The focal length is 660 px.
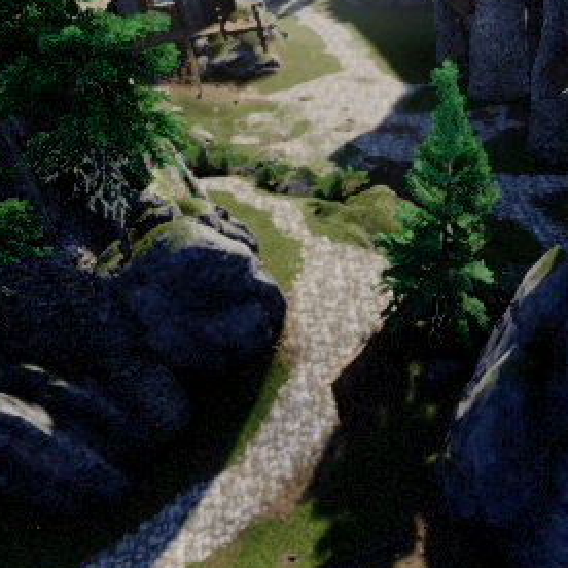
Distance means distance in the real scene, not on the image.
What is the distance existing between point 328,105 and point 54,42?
125 feet

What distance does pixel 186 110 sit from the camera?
55419mm

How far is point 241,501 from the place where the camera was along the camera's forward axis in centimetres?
2365

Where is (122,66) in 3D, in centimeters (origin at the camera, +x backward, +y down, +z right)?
(-2033, -564, -409)

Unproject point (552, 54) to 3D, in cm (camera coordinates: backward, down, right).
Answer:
(-3824, -1291, 1559)

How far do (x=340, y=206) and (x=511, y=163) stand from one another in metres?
13.7

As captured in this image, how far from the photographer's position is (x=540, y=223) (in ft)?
114

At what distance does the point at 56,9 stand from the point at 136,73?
232 centimetres

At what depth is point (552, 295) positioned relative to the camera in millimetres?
18658

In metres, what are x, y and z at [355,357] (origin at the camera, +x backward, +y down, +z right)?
(-24.70, 2.84, 2.79)

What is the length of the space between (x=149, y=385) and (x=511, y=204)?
22601mm

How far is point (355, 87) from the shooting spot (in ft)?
186

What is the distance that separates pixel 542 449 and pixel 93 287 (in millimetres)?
16529

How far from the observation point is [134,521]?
80.2 ft

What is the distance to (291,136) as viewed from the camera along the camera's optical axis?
5013 centimetres

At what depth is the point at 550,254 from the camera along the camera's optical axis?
20523 mm

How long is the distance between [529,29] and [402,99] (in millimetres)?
10435

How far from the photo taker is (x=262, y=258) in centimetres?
3240
